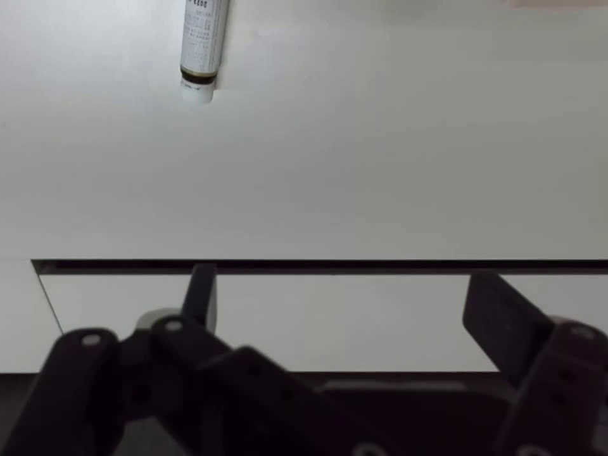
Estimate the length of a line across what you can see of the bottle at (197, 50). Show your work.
Actual size ≈ 2.4 cm
Endpoints: (182, 49), (220, 52)
Size in pixels = sqrt((220 - 182)^2 + (52 - 49)^2) = 38 px
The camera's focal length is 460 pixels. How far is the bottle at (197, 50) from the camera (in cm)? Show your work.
Depth = focal length * actual size / size in pixels = 460 * 2.4 / 38 = 29.1 cm
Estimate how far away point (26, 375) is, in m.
0.54
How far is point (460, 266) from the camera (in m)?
0.44
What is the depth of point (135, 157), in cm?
35.6
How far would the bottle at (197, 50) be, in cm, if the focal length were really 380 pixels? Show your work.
Depth = focal length * actual size / size in pixels = 380 * 2.4 / 38 = 24.0 cm
